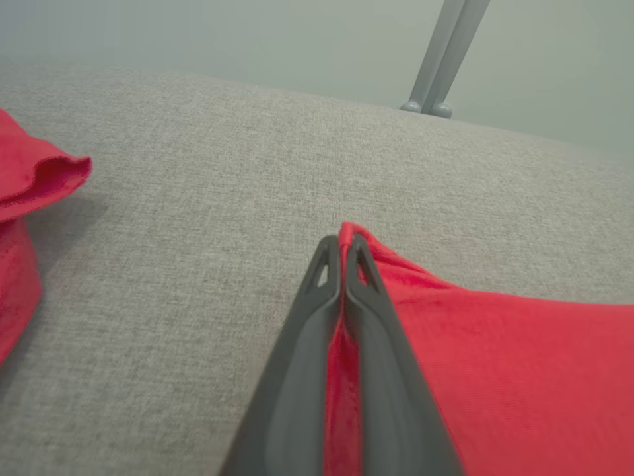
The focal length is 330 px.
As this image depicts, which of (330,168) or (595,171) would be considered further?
(595,171)

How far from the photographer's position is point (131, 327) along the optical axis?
0.12m

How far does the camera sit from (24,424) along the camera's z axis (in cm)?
9.4

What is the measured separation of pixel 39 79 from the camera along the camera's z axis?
223 millimetres

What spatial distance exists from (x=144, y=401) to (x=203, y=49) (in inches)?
21.98

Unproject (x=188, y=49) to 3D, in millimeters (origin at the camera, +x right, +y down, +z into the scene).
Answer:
(-206, -305, 512)

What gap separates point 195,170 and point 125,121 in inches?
2.53

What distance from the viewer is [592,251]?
17.3 cm

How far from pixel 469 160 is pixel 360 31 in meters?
0.38

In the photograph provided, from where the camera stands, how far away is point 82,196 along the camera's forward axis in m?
0.15

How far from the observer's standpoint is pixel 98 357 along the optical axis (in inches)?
4.25

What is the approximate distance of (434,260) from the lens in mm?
153

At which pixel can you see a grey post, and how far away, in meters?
(444, 59), 0.523 meters

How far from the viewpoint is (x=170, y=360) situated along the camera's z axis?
110 millimetres

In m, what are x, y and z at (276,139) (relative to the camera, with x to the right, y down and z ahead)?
(-0.025, -0.062, 0.202)

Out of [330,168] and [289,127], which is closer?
[330,168]
